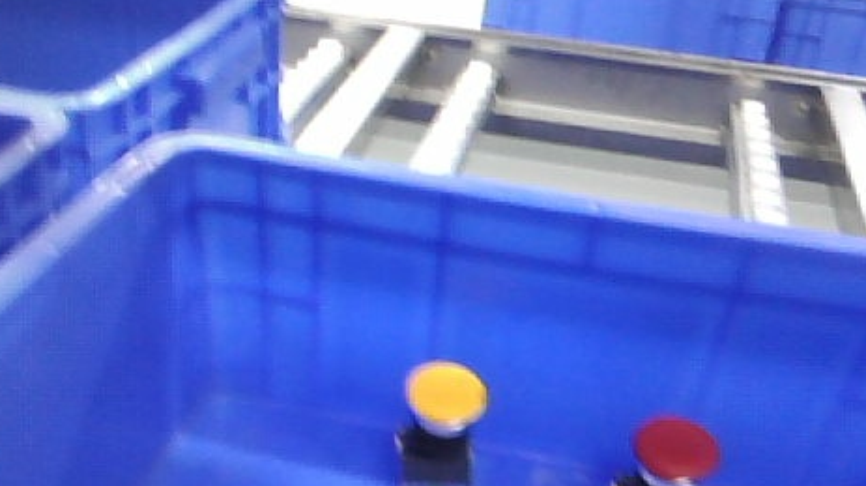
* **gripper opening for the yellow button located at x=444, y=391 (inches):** 1.4
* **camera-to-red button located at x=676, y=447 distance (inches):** 15.7
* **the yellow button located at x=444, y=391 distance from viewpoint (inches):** 16.4
